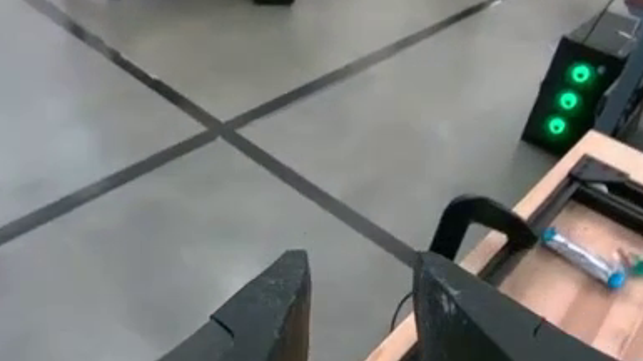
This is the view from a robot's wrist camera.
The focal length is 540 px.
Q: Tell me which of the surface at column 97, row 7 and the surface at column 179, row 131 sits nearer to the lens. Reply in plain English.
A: The surface at column 179, row 131, it seems.
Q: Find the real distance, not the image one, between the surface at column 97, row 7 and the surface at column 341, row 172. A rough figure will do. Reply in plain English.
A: Somewhere around 1.9 metres.
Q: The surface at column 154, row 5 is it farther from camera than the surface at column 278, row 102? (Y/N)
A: Y
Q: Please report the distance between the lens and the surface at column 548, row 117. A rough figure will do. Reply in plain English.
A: Estimated at 2.2 metres.
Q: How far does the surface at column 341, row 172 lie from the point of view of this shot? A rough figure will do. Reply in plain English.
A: The depth is 2.1 metres.
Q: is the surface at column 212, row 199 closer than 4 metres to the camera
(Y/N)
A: Y
